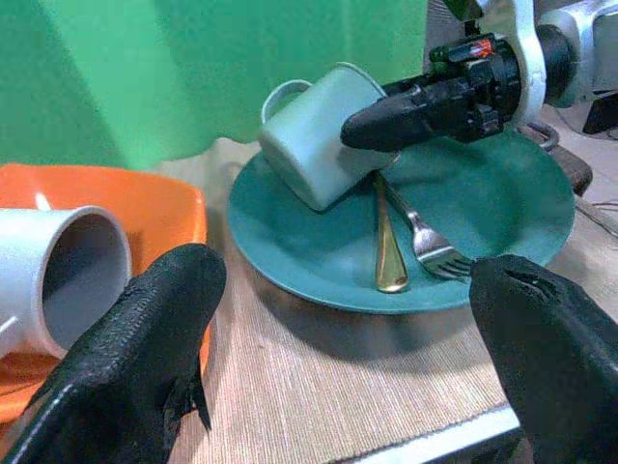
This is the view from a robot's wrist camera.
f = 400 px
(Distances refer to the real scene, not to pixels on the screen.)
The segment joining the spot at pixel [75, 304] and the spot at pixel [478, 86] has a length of 25.2 centimetres.
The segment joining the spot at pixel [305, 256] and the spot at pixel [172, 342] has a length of 18.8 centimetres.
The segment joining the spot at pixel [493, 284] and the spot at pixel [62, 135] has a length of 39.0 centimetres.
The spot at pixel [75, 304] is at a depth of 22.1 centimetres.
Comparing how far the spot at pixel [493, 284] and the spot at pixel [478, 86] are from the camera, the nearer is the spot at pixel [493, 284].
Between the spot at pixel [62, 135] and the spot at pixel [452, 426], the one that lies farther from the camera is the spot at pixel [62, 135].
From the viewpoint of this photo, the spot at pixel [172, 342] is 7.3 centimetres away.
